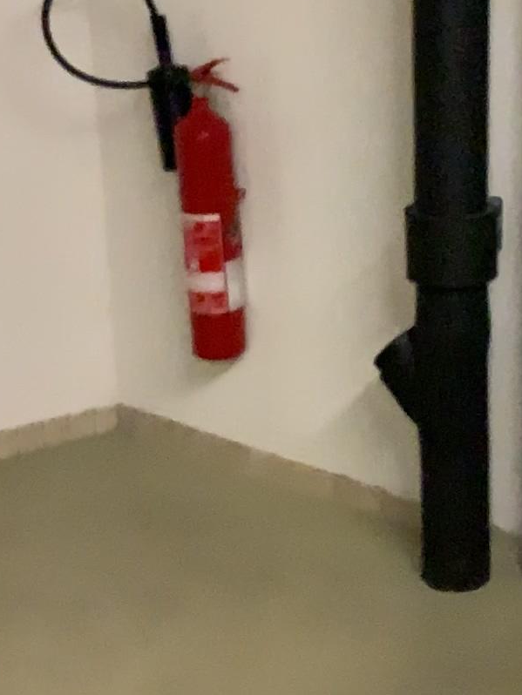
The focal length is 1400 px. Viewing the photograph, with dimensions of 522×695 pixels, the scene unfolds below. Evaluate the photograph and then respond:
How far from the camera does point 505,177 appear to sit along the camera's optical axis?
286 centimetres

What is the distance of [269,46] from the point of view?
10.7 feet

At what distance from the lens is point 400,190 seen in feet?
10.1

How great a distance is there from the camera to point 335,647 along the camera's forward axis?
2825 millimetres

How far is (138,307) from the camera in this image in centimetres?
385

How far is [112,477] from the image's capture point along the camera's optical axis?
3664 mm

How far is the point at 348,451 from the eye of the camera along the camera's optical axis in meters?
3.42

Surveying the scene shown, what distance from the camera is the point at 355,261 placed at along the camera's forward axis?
324 centimetres

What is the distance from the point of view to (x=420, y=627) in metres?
2.87

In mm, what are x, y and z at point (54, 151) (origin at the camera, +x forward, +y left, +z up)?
(3740, 540, 517)
